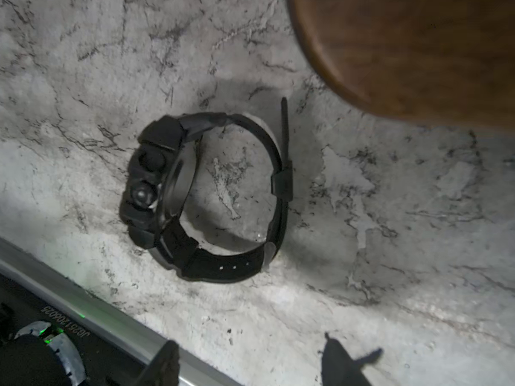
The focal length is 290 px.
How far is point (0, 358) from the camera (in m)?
0.185
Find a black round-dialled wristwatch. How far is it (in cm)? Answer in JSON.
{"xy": [164, 159], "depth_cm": 10.9}
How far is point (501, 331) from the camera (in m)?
0.116
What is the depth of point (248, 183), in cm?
14.8
